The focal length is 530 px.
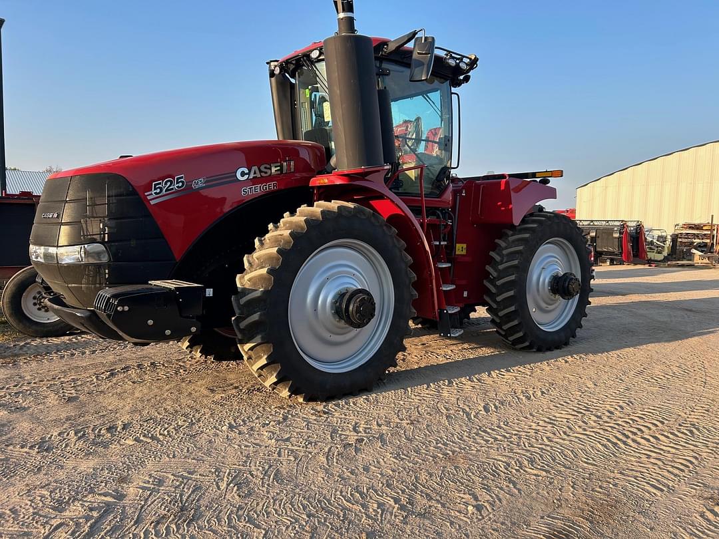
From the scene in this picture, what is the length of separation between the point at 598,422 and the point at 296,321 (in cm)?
209

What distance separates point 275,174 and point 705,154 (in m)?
31.5

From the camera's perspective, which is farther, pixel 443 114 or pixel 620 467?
pixel 443 114

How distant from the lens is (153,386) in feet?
13.4

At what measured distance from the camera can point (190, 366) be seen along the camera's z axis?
4.66 m

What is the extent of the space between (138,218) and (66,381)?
167 cm

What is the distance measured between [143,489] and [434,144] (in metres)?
4.11

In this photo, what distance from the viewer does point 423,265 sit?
4.47 meters

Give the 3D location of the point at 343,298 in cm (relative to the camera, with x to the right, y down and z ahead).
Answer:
(-12, 21, 377)

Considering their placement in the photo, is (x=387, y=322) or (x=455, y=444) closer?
(x=455, y=444)

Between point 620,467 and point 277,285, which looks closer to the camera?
point 620,467

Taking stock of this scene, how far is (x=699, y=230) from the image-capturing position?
2241 cm

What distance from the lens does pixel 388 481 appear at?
8.48 feet

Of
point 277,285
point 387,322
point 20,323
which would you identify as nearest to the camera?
point 277,285

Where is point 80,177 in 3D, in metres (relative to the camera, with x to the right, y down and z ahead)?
(-1.87, -0.62, 3.52)

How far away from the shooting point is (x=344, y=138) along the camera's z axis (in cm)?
400

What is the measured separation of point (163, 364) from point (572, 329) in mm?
4163

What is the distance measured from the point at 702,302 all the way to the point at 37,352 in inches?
399

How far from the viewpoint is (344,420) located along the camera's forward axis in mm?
3359

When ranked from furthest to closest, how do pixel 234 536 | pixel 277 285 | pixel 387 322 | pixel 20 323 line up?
pixel 20 323
pixel 387 322
pixel 277 285
pixel 234 536

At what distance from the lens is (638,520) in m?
2.29

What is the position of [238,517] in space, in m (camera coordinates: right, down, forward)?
(-0.52, 1.06, 2.26)

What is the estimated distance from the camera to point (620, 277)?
14.8 metres
